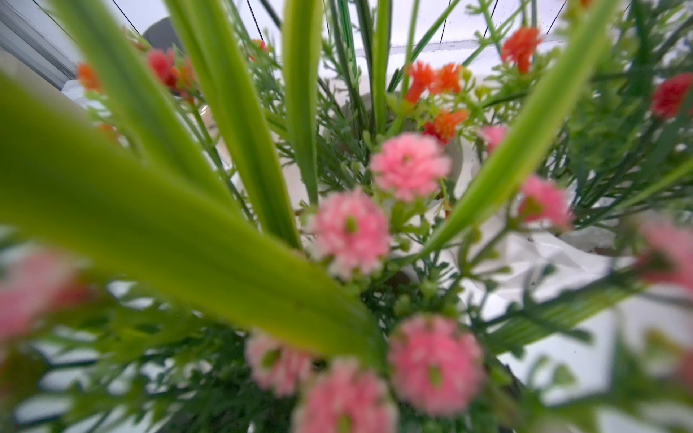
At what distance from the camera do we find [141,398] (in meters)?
0.067

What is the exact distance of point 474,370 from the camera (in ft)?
0.200

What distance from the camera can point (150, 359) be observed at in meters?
0.067

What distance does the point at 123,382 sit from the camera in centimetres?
6.7

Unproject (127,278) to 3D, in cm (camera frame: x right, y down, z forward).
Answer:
(-3.8, 0.9, 3.9)

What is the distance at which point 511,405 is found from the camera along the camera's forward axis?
0.066 m

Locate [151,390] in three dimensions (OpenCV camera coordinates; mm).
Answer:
(-59, 46, 69)

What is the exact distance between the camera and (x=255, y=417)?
0.061m

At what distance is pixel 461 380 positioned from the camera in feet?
0.194

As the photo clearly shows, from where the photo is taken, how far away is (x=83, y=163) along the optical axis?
3.5cm

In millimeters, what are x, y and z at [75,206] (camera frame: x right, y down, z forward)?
(-40, -1, 34)

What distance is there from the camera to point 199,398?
68 mm
